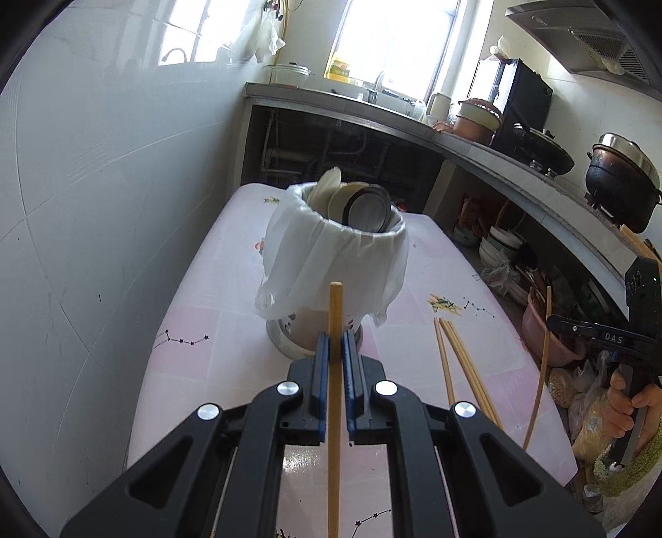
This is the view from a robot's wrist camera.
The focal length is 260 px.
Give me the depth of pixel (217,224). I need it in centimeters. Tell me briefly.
Along the camera's viewing axis, pixel (217,224) is 45.0 centimeters out.

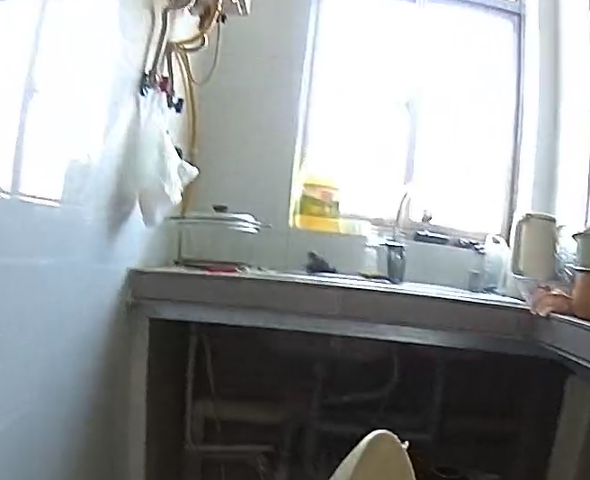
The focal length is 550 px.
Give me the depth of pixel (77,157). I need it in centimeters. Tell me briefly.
Along the camera's viewing axis, pixel (77,157) is 87.1 centimeters out.

